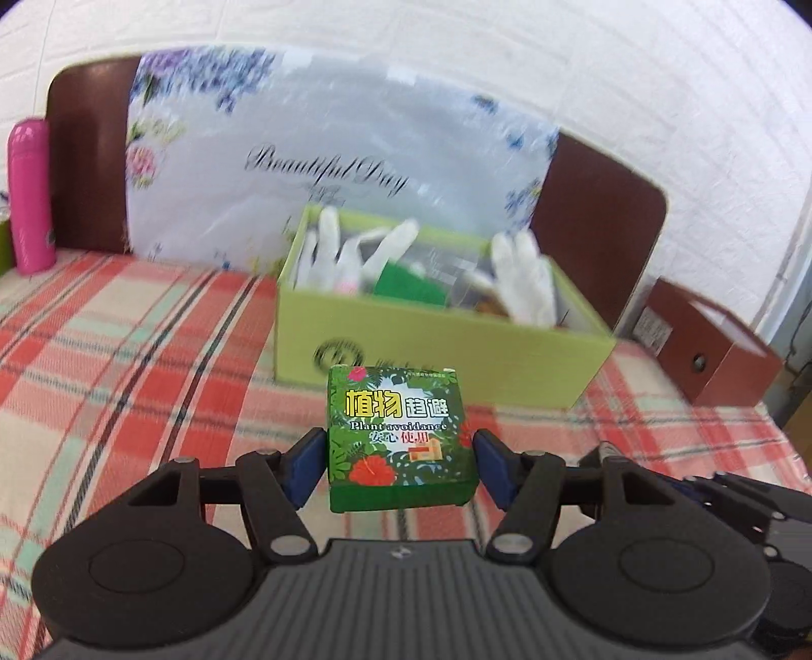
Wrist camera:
(1) whats closer to the camera the lime-green box at column 503, row 363 or the green printed packet
Solution: the green printed packet
(2) I'm wondering whether the green printed packet is less wide than 10 centimetres.
Solution: yes
